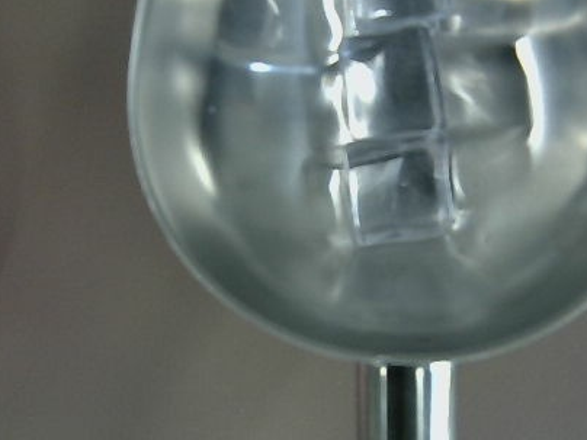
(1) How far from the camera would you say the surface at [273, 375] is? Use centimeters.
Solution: 32.1 centimeters
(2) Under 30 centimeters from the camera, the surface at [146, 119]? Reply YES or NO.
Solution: YES
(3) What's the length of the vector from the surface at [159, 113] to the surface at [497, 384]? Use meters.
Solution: 0.213 meters
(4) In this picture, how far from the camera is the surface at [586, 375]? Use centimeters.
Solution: 30.0 centimeters
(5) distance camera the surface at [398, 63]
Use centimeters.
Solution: 15.5 centimeters
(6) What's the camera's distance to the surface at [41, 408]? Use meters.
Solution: 0.342 meters
